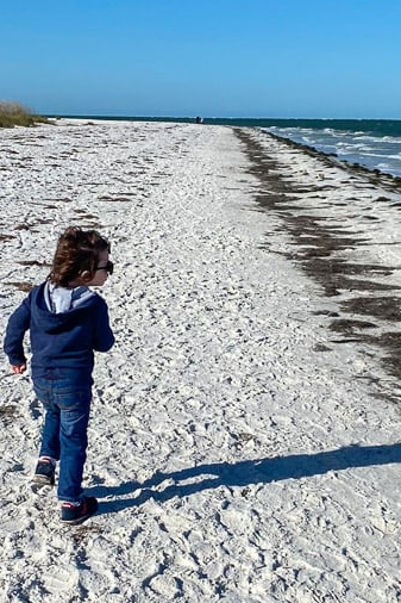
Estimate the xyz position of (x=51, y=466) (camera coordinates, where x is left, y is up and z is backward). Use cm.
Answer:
(89, -98, -477)

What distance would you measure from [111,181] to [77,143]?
16.1m

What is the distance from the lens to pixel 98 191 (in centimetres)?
1962

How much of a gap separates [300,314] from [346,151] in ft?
140

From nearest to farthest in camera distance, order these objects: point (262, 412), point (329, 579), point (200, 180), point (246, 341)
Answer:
point (329, 579) < point (262, 412) < point (246, 341) < point (200, 180)

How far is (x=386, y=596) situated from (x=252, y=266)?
25.9ft

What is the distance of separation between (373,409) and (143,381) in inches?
75.8

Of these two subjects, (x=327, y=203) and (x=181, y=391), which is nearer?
(x=181, y=391)

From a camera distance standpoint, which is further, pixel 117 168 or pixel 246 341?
pixel 117 168

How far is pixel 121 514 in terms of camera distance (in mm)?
4566

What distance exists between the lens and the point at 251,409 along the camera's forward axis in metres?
6.17

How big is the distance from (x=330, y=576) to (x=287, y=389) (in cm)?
268

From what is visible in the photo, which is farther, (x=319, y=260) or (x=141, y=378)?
(x=319, y=260)

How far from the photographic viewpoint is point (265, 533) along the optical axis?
14.6 ft

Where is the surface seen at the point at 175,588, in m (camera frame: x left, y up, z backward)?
(0.12, -1.39, -3.90)

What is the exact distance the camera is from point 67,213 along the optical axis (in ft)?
51.1

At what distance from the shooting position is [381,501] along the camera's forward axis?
4844 mm

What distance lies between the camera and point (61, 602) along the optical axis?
376 centimetres

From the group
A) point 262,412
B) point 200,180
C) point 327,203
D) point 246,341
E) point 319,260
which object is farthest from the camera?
point 200,180

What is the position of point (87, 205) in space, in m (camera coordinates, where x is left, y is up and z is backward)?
(2.46, 2.11, -16.86)

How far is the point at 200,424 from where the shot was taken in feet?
19.1

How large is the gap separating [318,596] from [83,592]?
1.14 metres

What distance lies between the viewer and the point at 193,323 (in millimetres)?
8381
